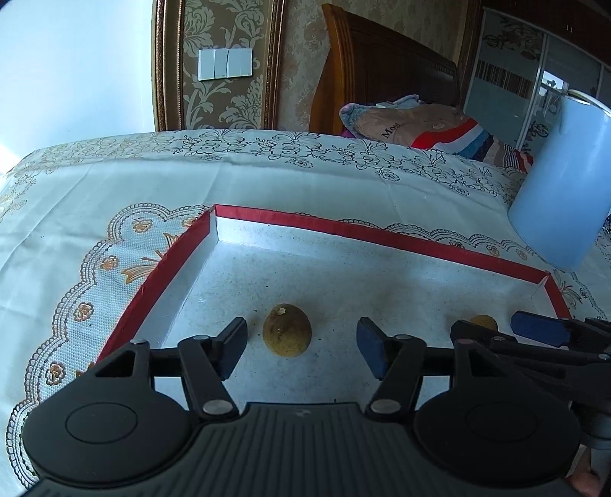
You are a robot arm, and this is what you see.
Question: Say how far the patterned tablecloth seen at [115, 183] is from the wooden headboard seen at [382, 65].
a) 122.3 cm b) 421.9 cm c) 227.1 cm d) 65.8 cm
Answer: a)

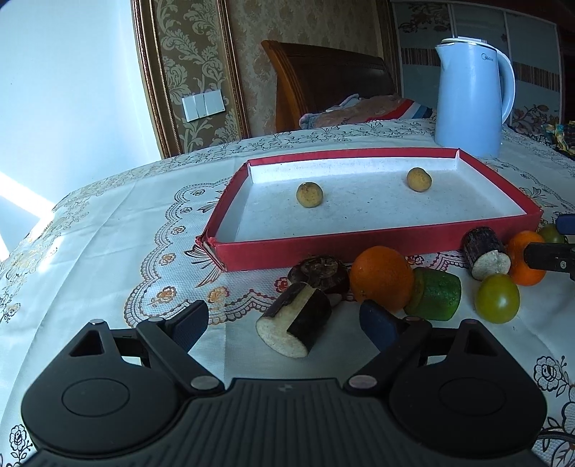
Question: Say how far the surface at [483, 312] is from the wooden chair seen at [323, 79].
a) 95.7 cm b) 148.5 cm
Answer: b)

